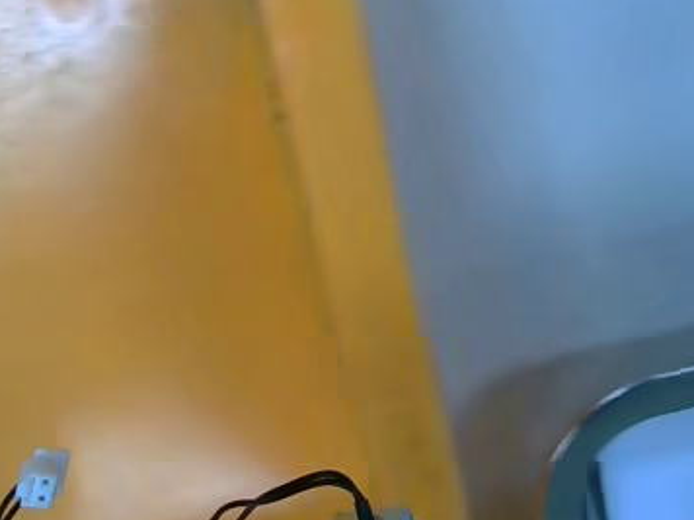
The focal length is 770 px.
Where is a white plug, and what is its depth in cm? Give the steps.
Location: (39, 480)
Edges: (18, 480), (63, 480)
Span in pixels = 63 − 18 = 45 px
True span ≈ 1.3 cm
Depth = focal length × true span ÷ span in pixels = 770 × 1.3 ÷ 45 = 22.2 cm
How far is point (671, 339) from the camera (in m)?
0.231
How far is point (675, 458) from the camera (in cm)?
24.0
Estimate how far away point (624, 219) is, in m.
0.220
